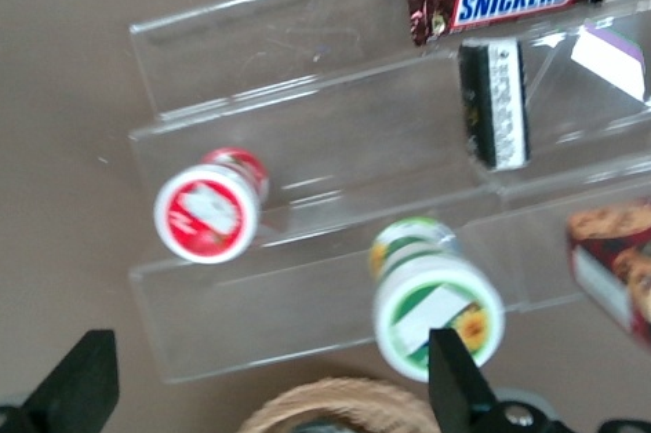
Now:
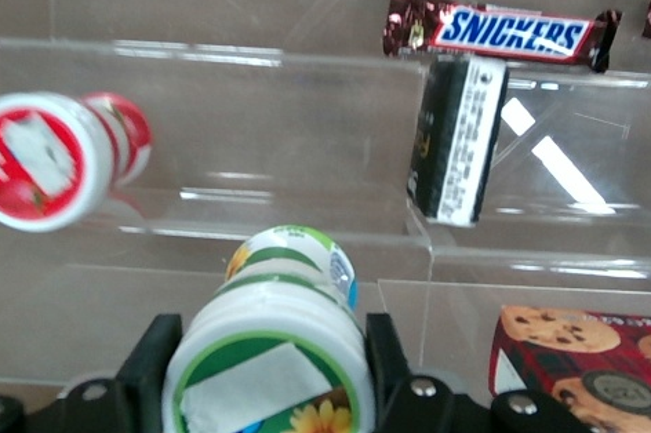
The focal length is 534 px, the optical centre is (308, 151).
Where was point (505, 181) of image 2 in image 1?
[546, 118]
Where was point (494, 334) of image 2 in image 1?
[565, 238]
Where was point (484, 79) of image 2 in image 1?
[503, 55]
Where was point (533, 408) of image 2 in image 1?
on the gripper
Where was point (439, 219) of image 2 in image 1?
[499, 168]
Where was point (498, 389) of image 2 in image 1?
[579, 277]
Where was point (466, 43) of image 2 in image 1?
[480, 17]
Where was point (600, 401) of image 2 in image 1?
[648, 261]
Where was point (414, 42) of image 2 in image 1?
[437, 29]
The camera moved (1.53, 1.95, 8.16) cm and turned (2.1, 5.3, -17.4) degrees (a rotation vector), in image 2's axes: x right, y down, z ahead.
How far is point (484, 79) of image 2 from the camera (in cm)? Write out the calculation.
In image 1: (503, 55)
Lens distortion: small
Corrected for the turn = (503, 55) rotated by (-2.1, -5.3, 17.4) degrees = (465, 131)
Parallax in y = 131 − 79 = 52 px
Pixels from centre = 131 − 151 = -20 px
Depth = (focal length × move down − pixels from centre × move ahead) / parallax = (534 × 1.95 − (-20) × 8.16) / 52 = (1041.3 − (-163.2)) / 52 = 1204.5 / 52 = 23.2 cm
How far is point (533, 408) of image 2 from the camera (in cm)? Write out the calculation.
In image 1: it moves with the camera, so can't triangulate
Estimated depth ≈ 9.7 cm
